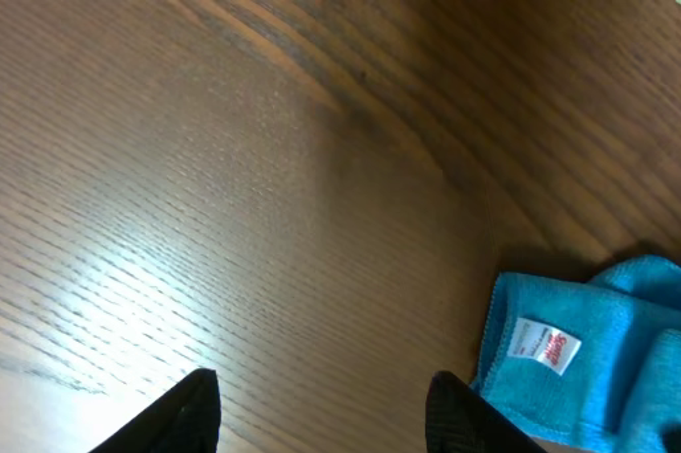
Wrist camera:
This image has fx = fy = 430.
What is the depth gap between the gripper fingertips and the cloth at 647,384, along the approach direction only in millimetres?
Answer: Around 84 mm to go.
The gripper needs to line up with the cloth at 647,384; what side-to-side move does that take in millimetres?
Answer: Approximately 160 mm to the right.
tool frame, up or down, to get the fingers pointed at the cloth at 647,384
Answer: The gripper should go down.
